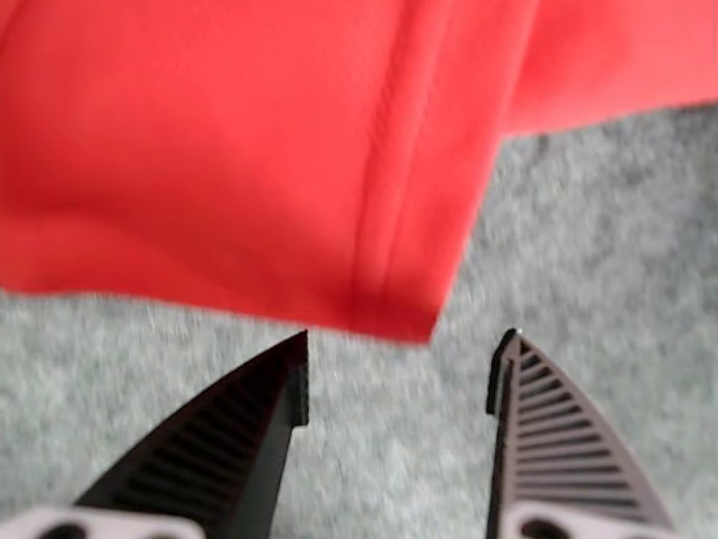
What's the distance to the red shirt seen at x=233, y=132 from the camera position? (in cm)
~14.5 centimeters
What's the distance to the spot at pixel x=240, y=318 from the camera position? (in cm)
~16.3 centimeters
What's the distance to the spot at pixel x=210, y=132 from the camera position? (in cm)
~14.4 centimeters
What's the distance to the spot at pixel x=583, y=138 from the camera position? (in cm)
~15.0 centimeters
